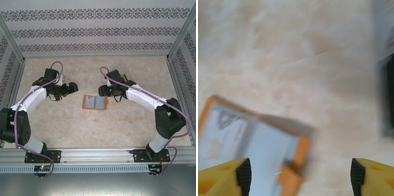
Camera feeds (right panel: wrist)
| fingertips to the card holder near 245,143 (inches) | 6 |
